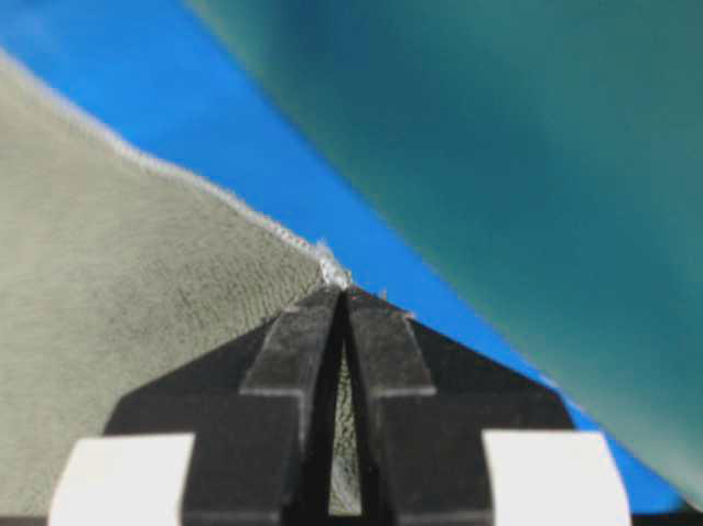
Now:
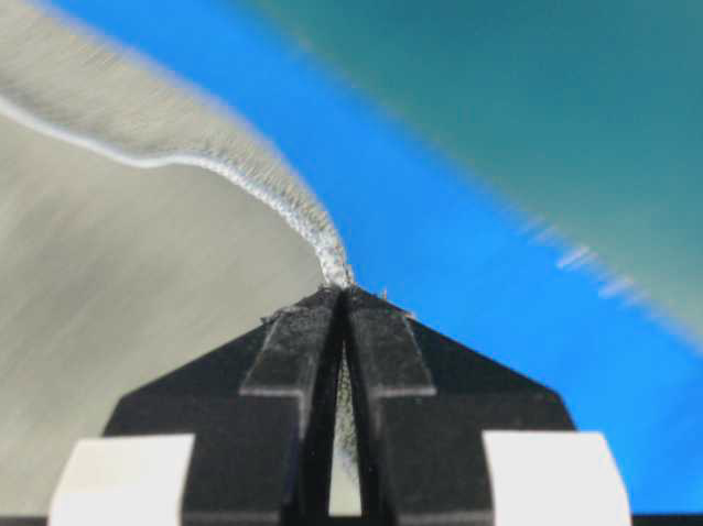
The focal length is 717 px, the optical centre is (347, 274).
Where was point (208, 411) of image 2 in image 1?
on the gripper
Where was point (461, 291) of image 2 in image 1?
hidden
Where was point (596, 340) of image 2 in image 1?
hidden
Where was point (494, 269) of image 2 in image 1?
hidden
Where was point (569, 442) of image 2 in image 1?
on the gripper
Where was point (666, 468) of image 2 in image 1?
out of view
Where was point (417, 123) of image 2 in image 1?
[453, 280]
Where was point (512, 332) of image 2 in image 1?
hidden
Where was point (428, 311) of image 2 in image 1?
hidden
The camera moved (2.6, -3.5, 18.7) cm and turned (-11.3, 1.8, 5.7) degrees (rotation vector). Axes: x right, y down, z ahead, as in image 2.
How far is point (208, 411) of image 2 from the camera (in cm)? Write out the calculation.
Same point in image 1: it moves with the camera, so can't triangulate
Depth by eye ≈ 8.2 cm
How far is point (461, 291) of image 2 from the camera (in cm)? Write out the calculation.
Same point in image 1: hidden, so can't triangulate
Depth by eye ≈ 43.0 cm
